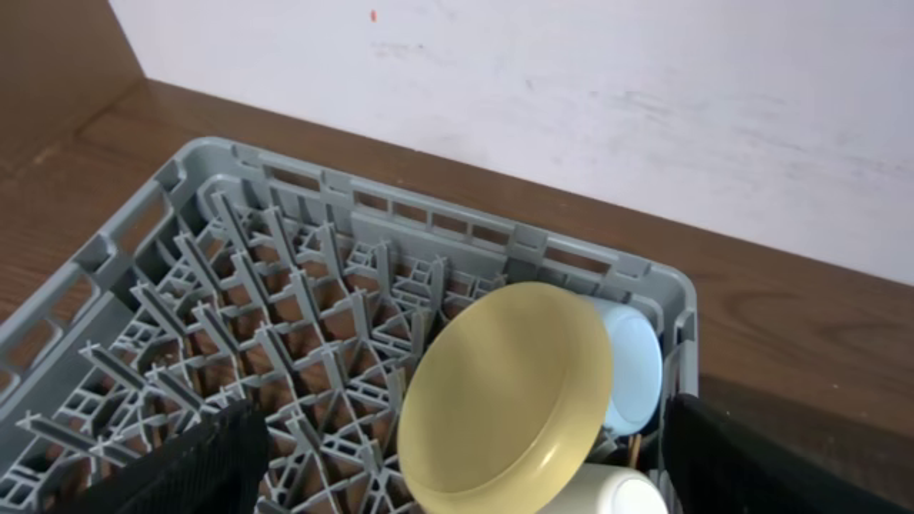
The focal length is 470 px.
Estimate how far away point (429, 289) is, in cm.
46.7
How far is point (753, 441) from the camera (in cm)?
7.5
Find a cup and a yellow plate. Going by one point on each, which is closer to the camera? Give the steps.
Cup: pixel (630, 329), depth ≈ 36.4 cm
Yellow plate: pixel (506, 401), depth ≈ 29.5 cm
Compare the depths: 29.5 < 36.4
Closer: yellow plate
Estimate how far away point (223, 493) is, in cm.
9.0
